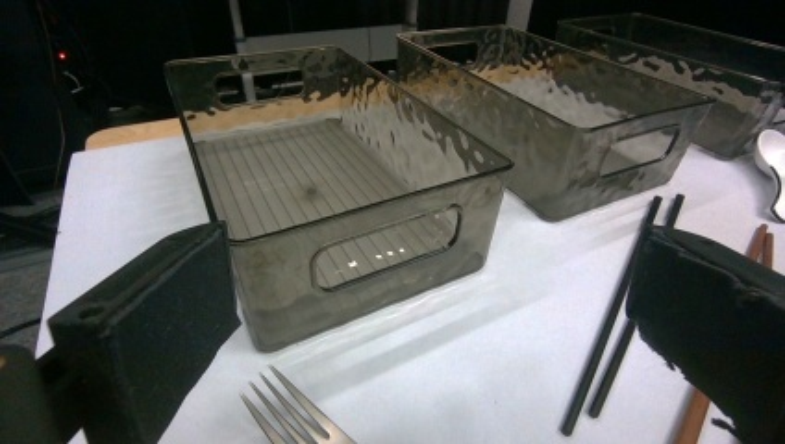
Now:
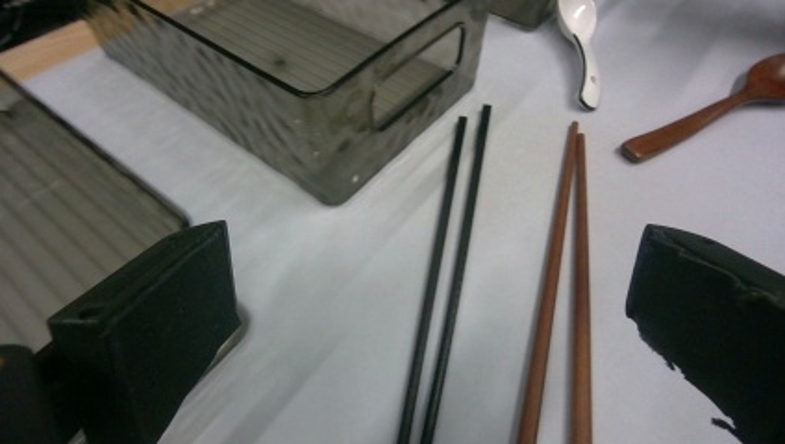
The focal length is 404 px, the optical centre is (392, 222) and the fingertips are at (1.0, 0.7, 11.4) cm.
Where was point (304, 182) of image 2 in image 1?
[535, 200]
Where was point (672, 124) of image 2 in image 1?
out of view
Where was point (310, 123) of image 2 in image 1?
[566, 148]
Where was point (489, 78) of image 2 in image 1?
[683, 181]
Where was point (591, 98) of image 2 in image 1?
[784, 212]
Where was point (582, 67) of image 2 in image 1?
[776, 190]
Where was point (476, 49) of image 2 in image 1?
[681, 151]
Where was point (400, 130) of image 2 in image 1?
[610, 187]
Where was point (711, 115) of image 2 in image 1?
out of view
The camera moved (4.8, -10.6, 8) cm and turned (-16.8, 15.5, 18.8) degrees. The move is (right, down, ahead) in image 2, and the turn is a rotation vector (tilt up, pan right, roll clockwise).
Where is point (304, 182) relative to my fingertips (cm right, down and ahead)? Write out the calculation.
Match in image 1: (535, 200)
Lens distortion: small
Without the rotation = (535, 200) rotated by (16.8, -15.5, -18.8) degrees = (393, 52)
Parallax in y = 52 - 182 = -130 px
Pixels from centre = 52 - 222 = -170 px
Depth = (focal length * move down - pixels from centre * move ahead) / parallax = (404 * (-10.6) - (-170) * 8) / (-130) = (-4282.4 - (-1360)) / (-130) = -2922.4 / (-130) = 22.5 cm
Right of the camera = (x - centre x) * depth / focal length = (304 - 392) * 22.5 / 404 = -4.9 cm
Down from the camera = (y - centre y) * depth / focal length = (182 - 222) * 22.5 / 404 = -2.2 cm
Offset = (right, down, depth) - fingertips = (-4.9, -2.2, 22.5) - (1.0, 0.7, 11.4) = (-5.9, -2.9, 11.1) cm
Between the fingers? no
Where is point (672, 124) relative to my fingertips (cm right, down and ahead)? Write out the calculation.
Match in image 1: out of view, so can't triangulate
Depth by eye ~ 25.7 cm
Right of the camera ~ 18.1 cm
Down from the camera ~ -6.3 cm
Offset = (right, down, depth) - fingertips = (18.1, -6.3, 25.7) - (1.0, 0.7, 11.4) = (17.1, -7.0, 14.3) cm
Between the fingers? no
